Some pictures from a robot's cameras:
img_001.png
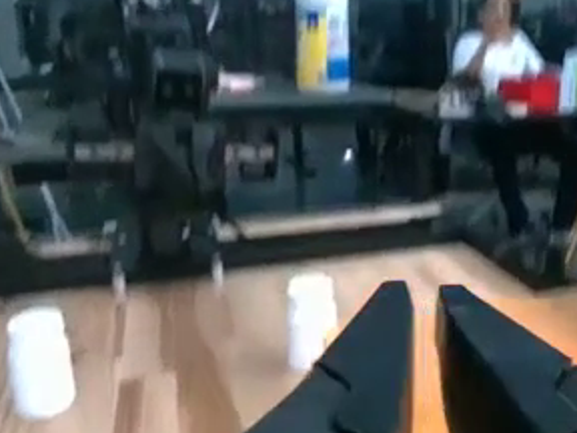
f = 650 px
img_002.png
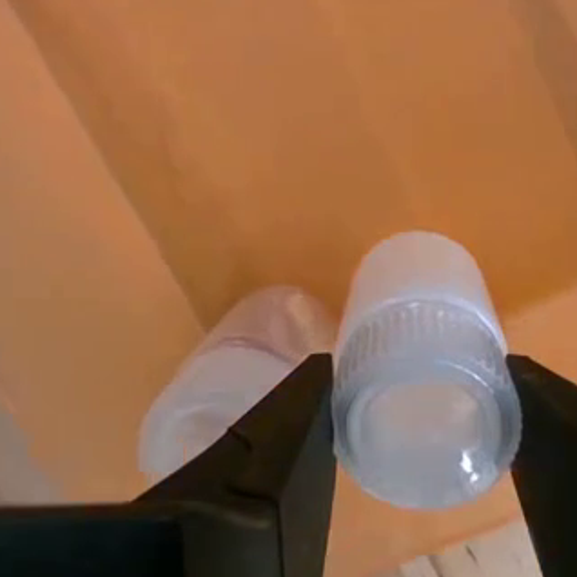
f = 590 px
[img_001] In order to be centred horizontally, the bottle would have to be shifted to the right.
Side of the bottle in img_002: right.
